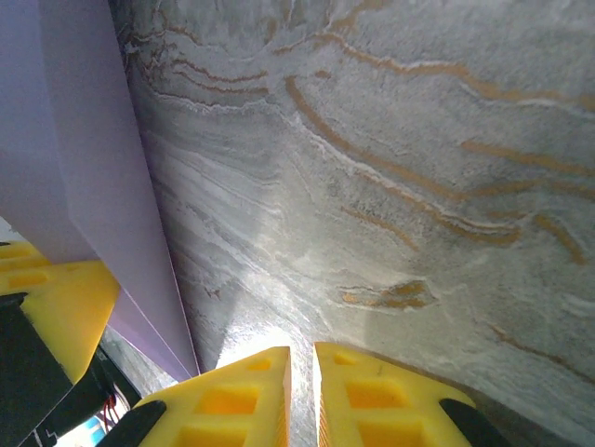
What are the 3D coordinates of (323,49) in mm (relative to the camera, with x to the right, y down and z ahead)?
(5, -33, 68)

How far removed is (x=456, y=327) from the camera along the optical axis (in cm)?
6.7

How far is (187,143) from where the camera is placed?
116mm

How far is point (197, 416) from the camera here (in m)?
0.06

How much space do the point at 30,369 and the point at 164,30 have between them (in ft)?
0.35

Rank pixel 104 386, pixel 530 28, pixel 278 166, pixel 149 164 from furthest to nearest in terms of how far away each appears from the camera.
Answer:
pixel 104 386 > pixel 149 164 > pixel 278 166 > pixel 530 28

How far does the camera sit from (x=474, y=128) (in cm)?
5.4

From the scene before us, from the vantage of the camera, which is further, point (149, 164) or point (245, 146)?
point (149, 164)

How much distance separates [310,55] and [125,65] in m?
0.09

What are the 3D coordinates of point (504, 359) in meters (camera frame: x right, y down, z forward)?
(0.036, 0.023, 0.062)

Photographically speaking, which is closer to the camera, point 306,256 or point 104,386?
point 306,256

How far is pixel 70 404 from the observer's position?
1.237 feet

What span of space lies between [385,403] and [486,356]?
22 millimetres

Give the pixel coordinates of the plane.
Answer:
(84, 168)

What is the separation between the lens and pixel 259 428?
0.185 feet

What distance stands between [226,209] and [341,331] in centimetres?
5.0

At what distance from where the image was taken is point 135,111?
0.447 ft

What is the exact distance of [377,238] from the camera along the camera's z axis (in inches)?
2.89
